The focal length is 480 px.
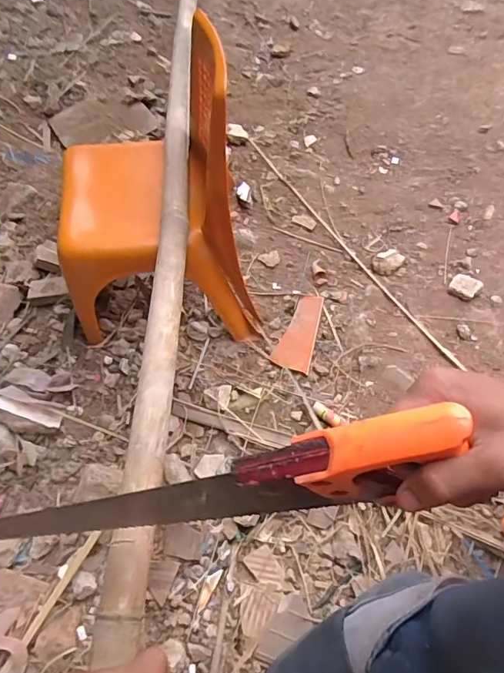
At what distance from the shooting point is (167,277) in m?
0.617

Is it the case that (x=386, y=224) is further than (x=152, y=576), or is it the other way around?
(x=386, y=224)

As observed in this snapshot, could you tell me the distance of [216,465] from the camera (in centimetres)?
73.7

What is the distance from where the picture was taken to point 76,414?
2.599 ft

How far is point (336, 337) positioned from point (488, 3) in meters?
1.176

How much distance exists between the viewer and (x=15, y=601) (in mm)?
651

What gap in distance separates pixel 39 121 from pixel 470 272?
1.022 metres

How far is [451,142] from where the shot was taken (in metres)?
1.036

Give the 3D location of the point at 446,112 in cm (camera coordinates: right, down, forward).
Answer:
(45.9, -52.3, 107.3)

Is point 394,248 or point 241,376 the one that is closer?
point 241,376

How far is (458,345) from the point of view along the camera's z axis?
2.591 ft

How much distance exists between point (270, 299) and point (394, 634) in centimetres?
57.7

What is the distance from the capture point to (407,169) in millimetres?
1023

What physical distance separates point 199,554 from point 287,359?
331 mm

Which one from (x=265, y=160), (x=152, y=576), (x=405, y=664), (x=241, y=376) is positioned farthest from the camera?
(x=265, y=160)

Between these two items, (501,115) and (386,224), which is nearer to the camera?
(386,224)

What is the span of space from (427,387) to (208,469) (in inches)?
20.31

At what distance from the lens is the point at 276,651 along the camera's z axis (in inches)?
23.88

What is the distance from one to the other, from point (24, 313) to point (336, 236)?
1.942 ft

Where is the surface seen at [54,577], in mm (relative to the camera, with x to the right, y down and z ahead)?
(-264, 327, 678)

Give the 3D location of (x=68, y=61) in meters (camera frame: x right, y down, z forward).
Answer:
(-0.443, -0.674, 1.219)

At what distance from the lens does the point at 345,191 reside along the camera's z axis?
99.7 cm

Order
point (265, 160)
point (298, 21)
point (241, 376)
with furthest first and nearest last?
point (298, 21) → point (265, 160) → point (241, 376)
